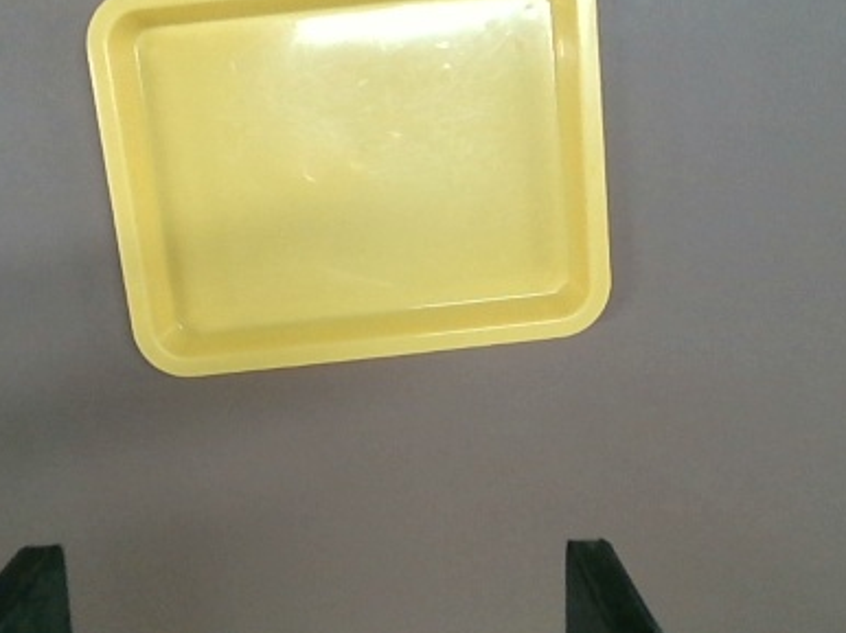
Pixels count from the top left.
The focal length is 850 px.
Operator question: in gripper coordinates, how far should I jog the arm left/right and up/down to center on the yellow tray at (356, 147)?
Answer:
The gripper should go 0.3cm to the right and 8.0cm up.
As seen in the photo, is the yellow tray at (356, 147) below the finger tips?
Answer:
No.
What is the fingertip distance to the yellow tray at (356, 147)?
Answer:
Looks like 44.7cm.
